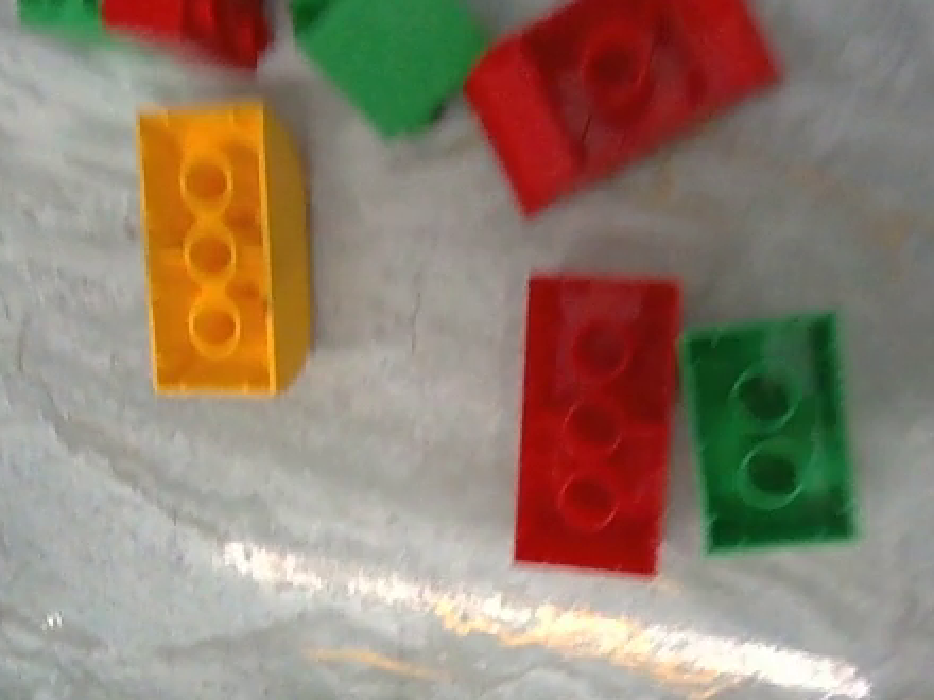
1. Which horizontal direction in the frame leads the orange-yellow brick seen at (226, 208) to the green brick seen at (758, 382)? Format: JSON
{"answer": "right"}
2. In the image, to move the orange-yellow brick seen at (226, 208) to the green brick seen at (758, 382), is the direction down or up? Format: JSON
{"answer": "down"}
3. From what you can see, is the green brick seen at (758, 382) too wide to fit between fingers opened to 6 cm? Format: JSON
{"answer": false}
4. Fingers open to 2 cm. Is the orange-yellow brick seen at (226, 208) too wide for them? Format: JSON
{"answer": true}
